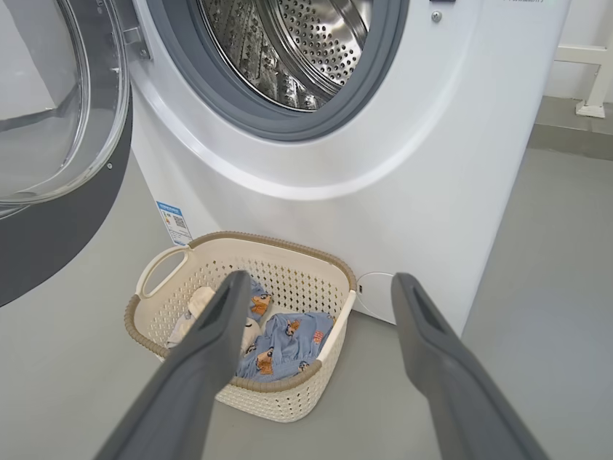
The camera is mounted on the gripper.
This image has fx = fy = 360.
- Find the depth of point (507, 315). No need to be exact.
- 56 cm
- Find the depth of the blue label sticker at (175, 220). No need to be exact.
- 67 cm
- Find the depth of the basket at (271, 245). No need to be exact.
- 55 cm
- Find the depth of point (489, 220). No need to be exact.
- 36 cm
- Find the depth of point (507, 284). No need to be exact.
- 61 cm
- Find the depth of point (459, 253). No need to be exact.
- 40 cm
